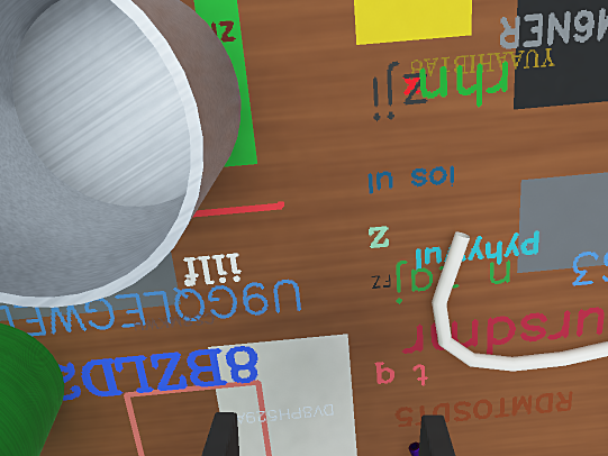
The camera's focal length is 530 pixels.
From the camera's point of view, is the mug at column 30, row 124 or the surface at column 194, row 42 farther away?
the mug at column 30, row 124
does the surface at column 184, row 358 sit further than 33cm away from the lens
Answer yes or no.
no
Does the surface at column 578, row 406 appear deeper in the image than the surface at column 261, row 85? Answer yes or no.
yes
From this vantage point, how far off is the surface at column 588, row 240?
22.6cm
